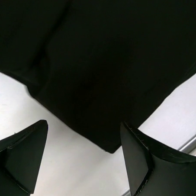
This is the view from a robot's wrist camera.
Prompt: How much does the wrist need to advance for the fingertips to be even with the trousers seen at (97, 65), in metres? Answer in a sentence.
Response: In the pointing direction, the distance still to close between the jaws and the trousers seen at (97, 65) is 0.079 metres.

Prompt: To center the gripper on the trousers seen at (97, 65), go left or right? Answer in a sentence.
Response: To grasp the trousers seen at (97, 65), the jaws have to slide right.

